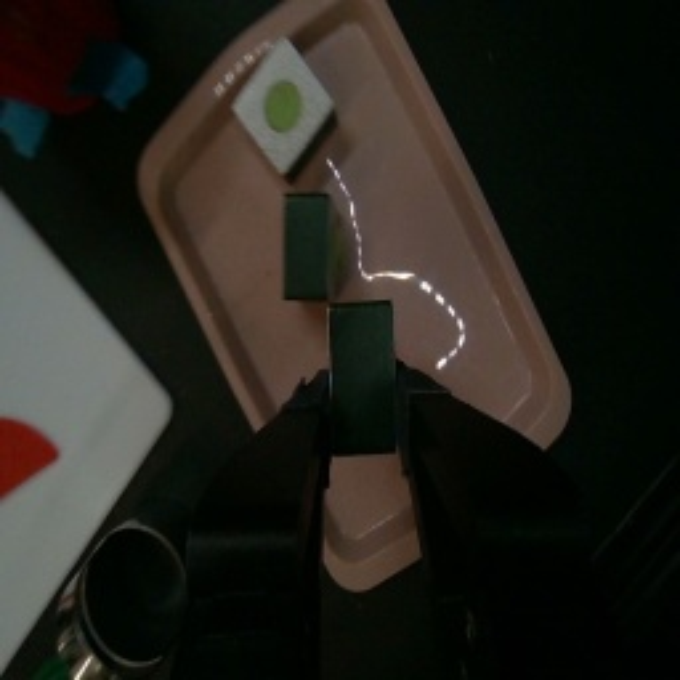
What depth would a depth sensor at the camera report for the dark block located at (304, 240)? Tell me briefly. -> Approximately 18.4 cm.
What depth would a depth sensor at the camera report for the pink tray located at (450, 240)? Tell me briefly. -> Approximately 22.0 cm.
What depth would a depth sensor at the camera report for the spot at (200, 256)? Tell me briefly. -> Approximately 22.5 cm.
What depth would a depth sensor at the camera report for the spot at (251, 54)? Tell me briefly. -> Approximately 21.1 cm.
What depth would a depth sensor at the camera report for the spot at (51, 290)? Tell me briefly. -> Approximately 22.9 cm.
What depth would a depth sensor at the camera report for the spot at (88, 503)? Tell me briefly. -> Approximately 23.4 cm.
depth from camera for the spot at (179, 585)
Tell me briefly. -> 23.2 cm.
